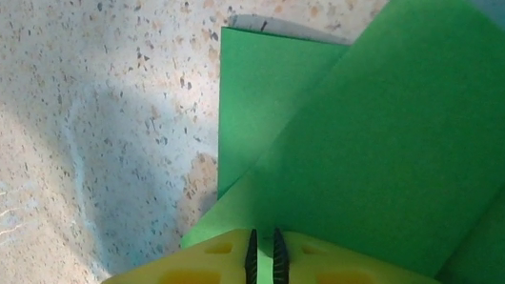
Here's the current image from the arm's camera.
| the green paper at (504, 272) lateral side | Right. |
